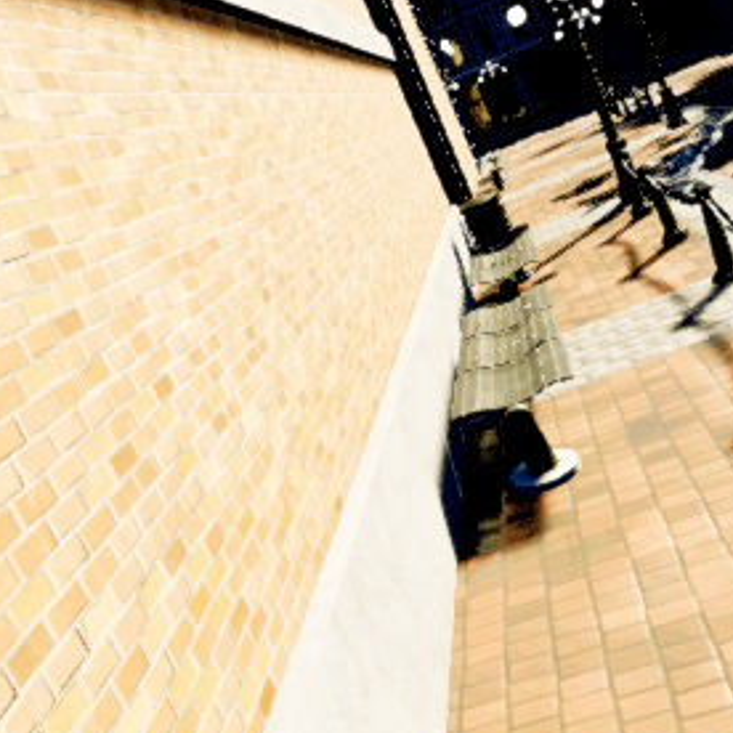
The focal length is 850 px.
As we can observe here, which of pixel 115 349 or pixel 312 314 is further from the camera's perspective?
pixel 312 314

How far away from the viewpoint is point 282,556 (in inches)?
112

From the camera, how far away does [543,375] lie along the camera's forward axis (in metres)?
4.87

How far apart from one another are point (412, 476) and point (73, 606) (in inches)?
105

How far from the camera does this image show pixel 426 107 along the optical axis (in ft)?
62.1

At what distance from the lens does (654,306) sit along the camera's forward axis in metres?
6.95

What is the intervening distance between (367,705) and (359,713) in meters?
0.08

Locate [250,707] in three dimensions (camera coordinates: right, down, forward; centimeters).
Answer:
(-30, 89, 234)

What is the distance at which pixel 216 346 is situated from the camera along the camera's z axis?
2949mm

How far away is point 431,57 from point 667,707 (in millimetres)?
25038

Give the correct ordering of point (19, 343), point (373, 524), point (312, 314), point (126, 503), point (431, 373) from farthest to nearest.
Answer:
1. point (431, 373)
2. point (312, 314)
3. point (373, 524)
4. point (126, 503)
5. point (19, 343)

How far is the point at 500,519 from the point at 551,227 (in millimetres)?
8425

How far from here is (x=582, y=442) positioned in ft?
17.2

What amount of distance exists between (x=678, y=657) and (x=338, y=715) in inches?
54.8

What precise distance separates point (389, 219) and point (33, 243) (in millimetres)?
5187

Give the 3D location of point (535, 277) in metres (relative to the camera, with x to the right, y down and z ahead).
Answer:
(2.01, -1.08, 9.91)

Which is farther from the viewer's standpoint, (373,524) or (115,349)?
(373,524)

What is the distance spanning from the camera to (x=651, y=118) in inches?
807

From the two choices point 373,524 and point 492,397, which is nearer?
point 373,524

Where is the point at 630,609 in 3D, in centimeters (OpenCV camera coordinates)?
(111, 100, 356)

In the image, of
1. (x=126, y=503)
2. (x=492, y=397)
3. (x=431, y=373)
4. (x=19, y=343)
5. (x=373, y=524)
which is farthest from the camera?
(x=431, y=373)

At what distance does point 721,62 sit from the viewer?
29538 mm

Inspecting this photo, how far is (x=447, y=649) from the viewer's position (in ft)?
12.6
